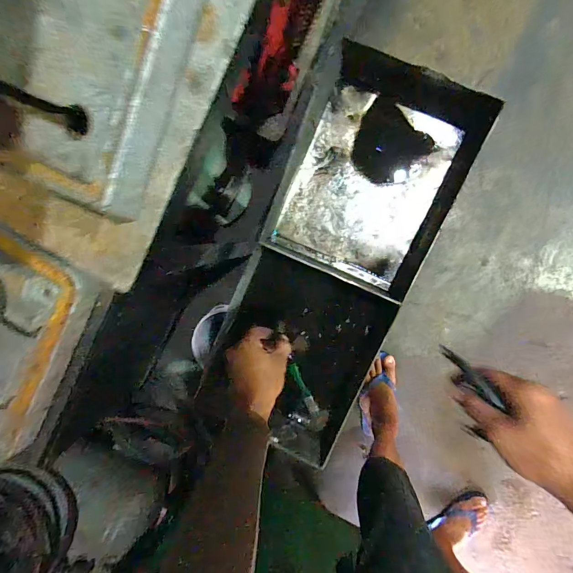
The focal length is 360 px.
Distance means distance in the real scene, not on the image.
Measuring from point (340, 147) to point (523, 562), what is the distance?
4.355 ft

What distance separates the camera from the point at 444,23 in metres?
0.959

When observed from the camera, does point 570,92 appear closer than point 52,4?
No

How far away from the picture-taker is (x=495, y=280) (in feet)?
3.214

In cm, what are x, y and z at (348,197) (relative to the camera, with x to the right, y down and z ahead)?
(12.1, -17.3, 70.6)

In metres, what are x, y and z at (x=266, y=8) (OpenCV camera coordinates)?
(-0.037, -0.520, 0.681)

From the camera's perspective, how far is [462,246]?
97.2 cm

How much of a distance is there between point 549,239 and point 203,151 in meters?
0.901

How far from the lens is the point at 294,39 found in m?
0.712

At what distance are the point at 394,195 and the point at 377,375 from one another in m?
0.531

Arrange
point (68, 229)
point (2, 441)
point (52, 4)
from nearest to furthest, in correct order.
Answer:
1. point (52, 4)
2. point (68, 229)
3. point (2, 441)

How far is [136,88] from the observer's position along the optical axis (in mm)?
304

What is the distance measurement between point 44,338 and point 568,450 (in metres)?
0.674

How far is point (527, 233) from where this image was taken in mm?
971

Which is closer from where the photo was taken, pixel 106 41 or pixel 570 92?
pixel 106 41

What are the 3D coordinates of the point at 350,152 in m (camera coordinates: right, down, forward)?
(0.122, -0.257, 0.698)

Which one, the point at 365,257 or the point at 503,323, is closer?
the point at 365,257

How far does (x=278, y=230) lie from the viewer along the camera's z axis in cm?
72.2

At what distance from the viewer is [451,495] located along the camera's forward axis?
1.038 meters

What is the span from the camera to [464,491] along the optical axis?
3.429ft

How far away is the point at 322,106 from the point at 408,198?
0.774 ft

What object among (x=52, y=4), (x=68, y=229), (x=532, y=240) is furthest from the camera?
(x=532, y=240)

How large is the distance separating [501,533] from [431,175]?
3.688 ft
